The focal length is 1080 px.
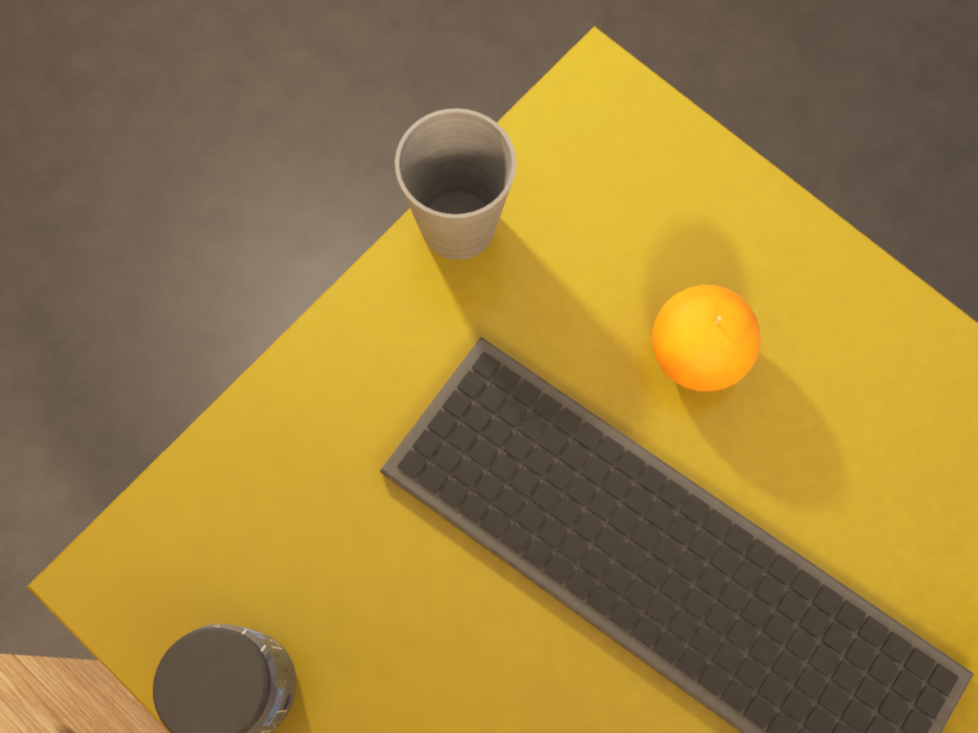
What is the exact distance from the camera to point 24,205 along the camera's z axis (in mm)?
1733

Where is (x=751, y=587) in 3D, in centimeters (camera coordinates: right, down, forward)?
(19.0, 16.0, 78.5)

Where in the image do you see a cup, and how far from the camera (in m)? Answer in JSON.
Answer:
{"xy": [456, 178], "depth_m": 0.868}

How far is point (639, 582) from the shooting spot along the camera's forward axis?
78.5 centimetres

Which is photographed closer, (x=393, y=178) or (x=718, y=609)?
(x=718, y=609)

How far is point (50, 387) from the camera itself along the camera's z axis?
1.649m

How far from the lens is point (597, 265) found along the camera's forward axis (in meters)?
0.873

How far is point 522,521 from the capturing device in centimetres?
79.7

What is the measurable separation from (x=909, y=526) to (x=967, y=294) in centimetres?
102.1

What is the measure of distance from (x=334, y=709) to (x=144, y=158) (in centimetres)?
122.8

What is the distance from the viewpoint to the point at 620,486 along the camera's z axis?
0.805 m

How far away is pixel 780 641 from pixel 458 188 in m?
0.427

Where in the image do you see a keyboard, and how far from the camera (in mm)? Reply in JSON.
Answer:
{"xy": [664, 562], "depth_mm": 793}

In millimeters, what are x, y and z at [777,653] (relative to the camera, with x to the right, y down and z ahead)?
(207, 205, 775)

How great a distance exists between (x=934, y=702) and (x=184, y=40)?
5.099ft

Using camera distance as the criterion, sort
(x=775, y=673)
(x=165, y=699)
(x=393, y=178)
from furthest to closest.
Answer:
(x=393, y=178)
(x=775, y=673)
(x=165, y=699)

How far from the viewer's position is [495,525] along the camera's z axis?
796mm

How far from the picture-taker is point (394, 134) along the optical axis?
1.777 m
